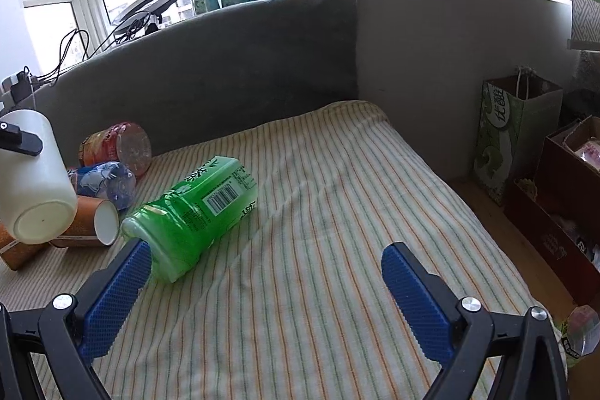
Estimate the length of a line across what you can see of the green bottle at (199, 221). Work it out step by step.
Real size ≈ 5.6 cm
Edge pixels: (173, 186), (214, 241)
Apparent size = √((214 - 173)² + (241 - 186)²) = 69 px
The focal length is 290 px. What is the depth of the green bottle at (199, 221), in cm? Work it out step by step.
Distance = focal length · real size / apparent size = 290 · 5.6 / 69 = 23.5 cm
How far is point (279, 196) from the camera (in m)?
0.277
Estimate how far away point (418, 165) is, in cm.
25.7
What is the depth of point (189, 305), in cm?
18.9
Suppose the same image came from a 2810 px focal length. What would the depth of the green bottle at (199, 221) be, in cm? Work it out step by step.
Distance = focal length · real size / apparent size = 2810 · 5.6 / 69 = 228.1 cm
